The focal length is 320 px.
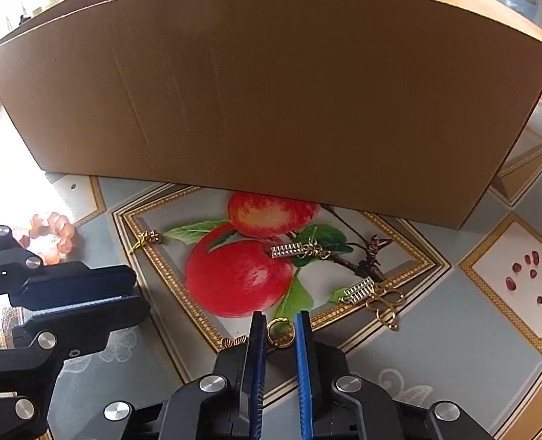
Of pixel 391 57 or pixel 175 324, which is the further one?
pixel 175 324

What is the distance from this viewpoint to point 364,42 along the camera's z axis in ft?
0.293

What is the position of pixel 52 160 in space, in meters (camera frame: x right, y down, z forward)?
(-0.157, -0.046, 0.183)

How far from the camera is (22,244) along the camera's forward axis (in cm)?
15.8

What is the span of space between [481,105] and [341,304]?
10.1 centimetres

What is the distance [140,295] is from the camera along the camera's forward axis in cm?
12.2

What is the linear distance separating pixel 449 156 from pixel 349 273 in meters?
0.069

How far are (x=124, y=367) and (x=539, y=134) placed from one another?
36.4 centimetres

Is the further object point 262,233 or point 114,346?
point 262,233

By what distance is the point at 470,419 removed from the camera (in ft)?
0.174

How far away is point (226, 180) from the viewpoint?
16.5cm

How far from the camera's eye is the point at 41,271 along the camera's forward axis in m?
0.105

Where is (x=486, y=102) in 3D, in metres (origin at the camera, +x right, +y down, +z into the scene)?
(0.079, -0.046, 0.090)

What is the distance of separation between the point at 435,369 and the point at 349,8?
0.455 ft

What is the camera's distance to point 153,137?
148 millimetres

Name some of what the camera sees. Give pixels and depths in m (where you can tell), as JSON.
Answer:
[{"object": "cardboard box", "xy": [266, 91], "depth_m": 0.115}, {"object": "small gold ring", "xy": [279, 334]}]

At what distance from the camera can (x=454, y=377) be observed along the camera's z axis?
10.3 centimetres

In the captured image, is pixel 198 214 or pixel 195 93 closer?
pixel 195 93
